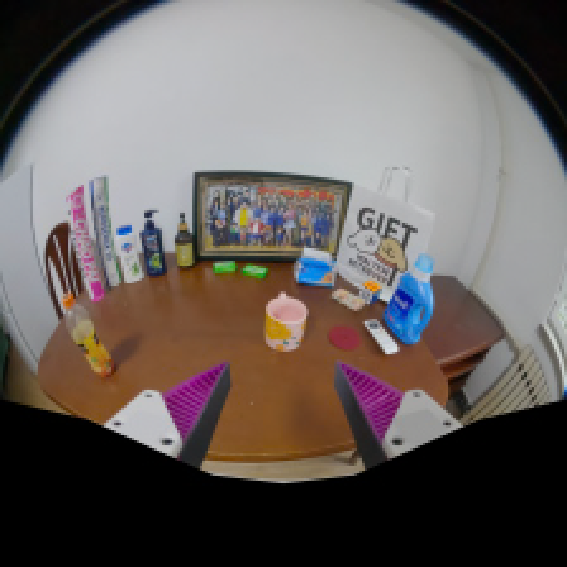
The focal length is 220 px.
In the actual world, pixel (229, 264) is how far from pixel (355, 117)?
(A) 2.373 meters (B) 0.807 meters (C) 0.470 meters (D) 1.384 meters
B
Measure the straight-line distance from pixel (289, 143) to pixel (105, 272).
(A) 0.567 meters (B) 0.843 meters (C) 1.255 meters
B
Pixel (355, 117) — depth?
(A) 0.694 meters (B) 1.015 meters (C) 1.484 meters
A
Camera-wise, pixel (289, 143) or pixel (274, 370), which is closer?
(A) pixel (274, 370) (B) pixel (289, 143)
A
camera to pixel (337, 261) distance pls
(A) 0.838 meters (B) 0.368 meters (C) 0.555 meters (D) 1.264 meters
A
Roughly how far is pixel (274, 370) from pixel (337, 261) in the actual scene?
(A) 0.247 meters (B) 2.290 meters (C) 1.090 meters (D) 0.519 meters
D
Work out how far pixel (105, 272) is from the camera's viewpoint.
(A) 0.200 meters (B) 0.586 meters (C) 1.002 meters (D) 0.342 meters
B
